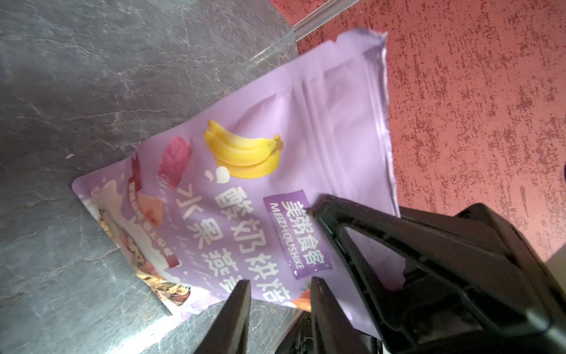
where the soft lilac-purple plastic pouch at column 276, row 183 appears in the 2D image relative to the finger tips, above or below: Above
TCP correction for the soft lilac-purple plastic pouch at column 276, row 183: Left by 3 millimetres, up by 36 millimetres
